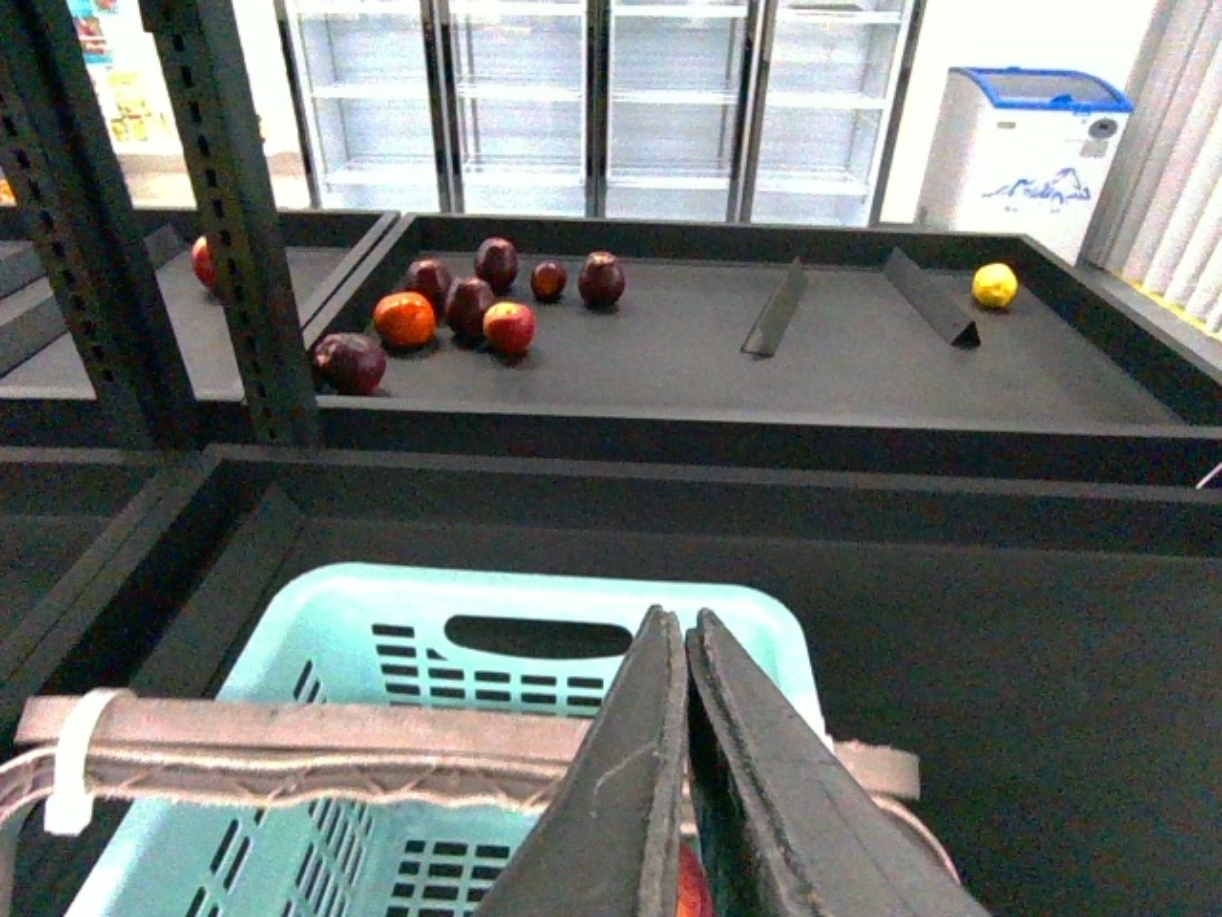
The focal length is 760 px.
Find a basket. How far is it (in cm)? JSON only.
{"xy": [354, 631], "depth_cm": 42.4}
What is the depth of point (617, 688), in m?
0.079
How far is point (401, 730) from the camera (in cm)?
21.3
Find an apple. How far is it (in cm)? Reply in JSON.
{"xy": [510, 319], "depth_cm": 108.7}
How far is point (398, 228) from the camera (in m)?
1.395
